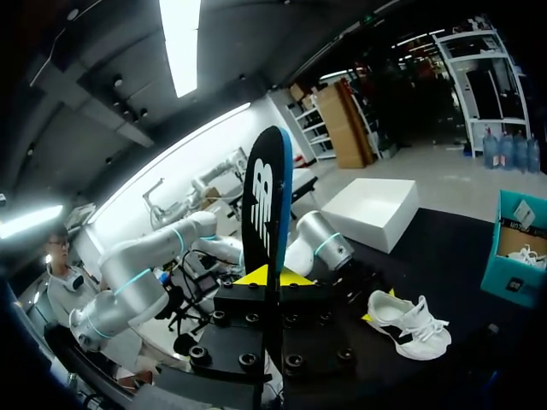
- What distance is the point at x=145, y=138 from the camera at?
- The distance from the camera to the point at x=145, y=138 is 3297 mm.
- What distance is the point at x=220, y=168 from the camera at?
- The distance from the camera to the point at x=220, y=168 is 1569 mm.
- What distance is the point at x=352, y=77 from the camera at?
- The distance from the camera to the point at x=352, y=77 is 2631 mm.
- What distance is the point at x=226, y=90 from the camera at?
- The distance from the camera to the point at x=226, y=90 is 4231 mm.
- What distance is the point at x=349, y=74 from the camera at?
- The distance from the camera to the point at x=349, y=74 is 2593 mm.
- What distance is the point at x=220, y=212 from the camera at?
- The distance from the camera to the point at x=220, y=212 is 3712 mm.
